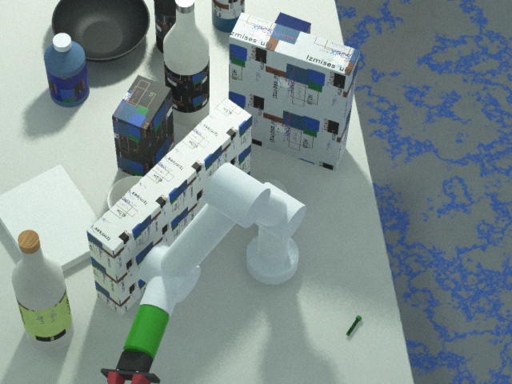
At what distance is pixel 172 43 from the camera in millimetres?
2238

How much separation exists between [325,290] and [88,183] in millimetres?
444

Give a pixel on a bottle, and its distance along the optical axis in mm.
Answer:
[187,66], 2258 mm

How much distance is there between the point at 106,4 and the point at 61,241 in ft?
1.633

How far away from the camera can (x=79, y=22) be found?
250.6 centimetres

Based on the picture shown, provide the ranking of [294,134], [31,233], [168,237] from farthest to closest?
[294,134] → [168,237] → [31,233]

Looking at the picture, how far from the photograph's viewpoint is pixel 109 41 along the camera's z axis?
249.2 centimetres

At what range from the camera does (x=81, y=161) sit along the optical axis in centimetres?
236.4

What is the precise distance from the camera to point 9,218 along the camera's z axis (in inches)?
89.70

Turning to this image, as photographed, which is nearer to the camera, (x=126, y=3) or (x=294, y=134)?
(x=294, y=134)

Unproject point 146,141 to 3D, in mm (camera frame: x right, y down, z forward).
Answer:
(-178, -82, 2234)

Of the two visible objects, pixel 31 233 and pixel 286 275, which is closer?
pixel 31 233

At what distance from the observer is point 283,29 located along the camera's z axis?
7.113ft

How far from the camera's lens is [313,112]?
2244mm

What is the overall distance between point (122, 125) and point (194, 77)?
15.4cm

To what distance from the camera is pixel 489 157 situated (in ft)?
10.855

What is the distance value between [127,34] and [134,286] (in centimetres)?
54.0

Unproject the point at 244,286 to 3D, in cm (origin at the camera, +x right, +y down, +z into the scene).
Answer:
(-1.9, 15.3, 224.9)
